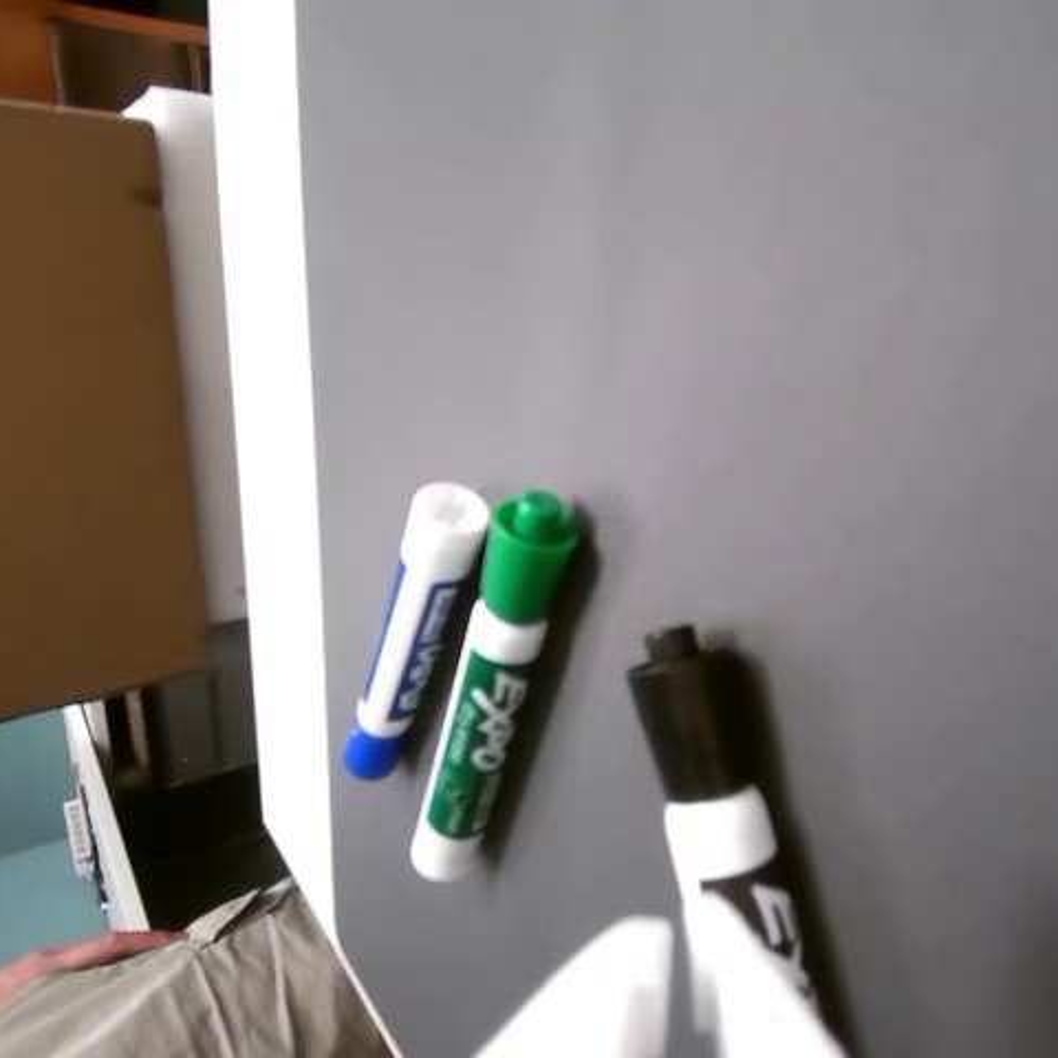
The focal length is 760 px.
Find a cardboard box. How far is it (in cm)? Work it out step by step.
Location: (45, 419)
Edge pixels: (65, 109), (65, 704)
Size in the image = 704 - 109 = 595 px
Actual size: about 43.1 cm
Depth = focal length * actual size / size in the image = 760 * 43.1 / 595 = 55.1 cm
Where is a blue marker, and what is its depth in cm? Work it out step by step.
Location: (415, 629)
Edge pixels: (382, 624), (444, 641)
Size in the image = sqrt((444 - 382)^2 + (641 - 624)^2) = 64 px
Actual size: about 1.7 cm
Depth = focal length * actual size / size in the image = 760 * 1.7 / 64 = 20.2 cm
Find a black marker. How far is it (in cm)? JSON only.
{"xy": [708, 761], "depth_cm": 11.8}
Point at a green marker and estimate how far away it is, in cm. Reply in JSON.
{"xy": [499, 682], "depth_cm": 16.9}
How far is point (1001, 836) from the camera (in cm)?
9.7
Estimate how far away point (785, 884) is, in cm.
12.1
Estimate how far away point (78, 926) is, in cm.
240.1
